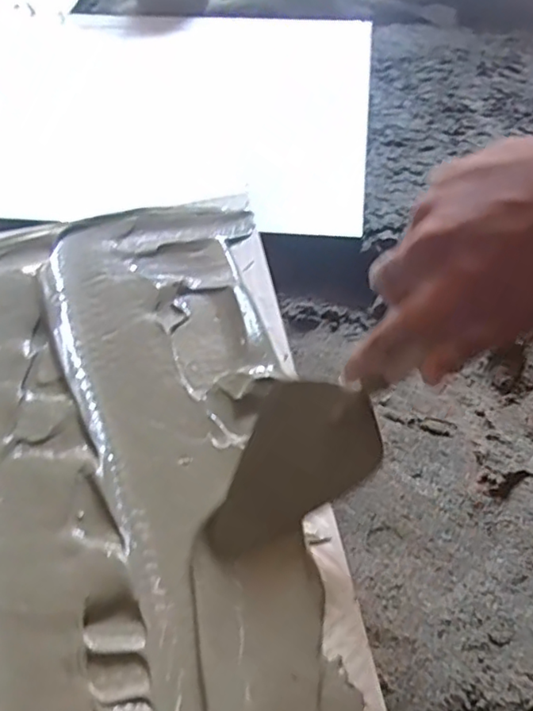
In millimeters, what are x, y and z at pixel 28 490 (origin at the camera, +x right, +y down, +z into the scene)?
(-175, 100, 448)

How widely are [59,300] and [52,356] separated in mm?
65

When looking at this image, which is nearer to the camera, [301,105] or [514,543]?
[514,543]

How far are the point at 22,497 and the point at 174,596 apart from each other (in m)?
0.140

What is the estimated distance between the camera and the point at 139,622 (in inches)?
15.15

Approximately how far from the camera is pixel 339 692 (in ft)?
1.152

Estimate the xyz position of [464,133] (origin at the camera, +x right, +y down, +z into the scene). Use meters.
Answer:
(0.302, -0.338, 0.914)

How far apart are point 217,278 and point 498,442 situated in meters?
0.367

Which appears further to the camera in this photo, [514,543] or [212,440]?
[514,543]

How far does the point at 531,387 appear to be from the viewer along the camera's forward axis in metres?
0.716

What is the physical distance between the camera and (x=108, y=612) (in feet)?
1.276

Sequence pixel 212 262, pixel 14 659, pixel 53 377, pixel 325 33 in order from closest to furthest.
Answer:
pixel 14 659 < pixel 53 377 < pixel 212 262 < pixel 325 33

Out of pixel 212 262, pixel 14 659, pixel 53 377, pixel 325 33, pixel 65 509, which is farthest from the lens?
pixel 325 33

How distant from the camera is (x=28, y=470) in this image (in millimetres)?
458

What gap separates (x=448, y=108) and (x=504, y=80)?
5.18 inches

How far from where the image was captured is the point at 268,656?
1.206ft

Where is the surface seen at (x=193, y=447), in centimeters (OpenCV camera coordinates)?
(-5.6, 7.1, 46.1)

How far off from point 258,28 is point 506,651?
1085 millimetres

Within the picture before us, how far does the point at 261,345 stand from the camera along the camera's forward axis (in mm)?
510

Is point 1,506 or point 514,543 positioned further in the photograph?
point 514,543

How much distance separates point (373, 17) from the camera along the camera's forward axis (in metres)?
1.213

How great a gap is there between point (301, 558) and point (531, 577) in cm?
31.7

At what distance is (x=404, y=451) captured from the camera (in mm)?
660
